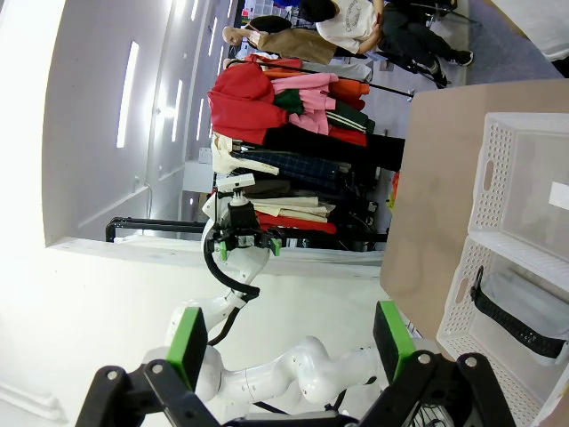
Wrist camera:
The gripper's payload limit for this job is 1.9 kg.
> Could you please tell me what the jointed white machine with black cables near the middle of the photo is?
A robot arm
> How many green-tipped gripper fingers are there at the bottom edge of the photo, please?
Two fingers
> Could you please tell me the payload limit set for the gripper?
1.9 kg
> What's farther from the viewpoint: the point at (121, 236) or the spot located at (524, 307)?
Farther: the point at (121, 236)
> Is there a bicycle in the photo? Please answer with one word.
No
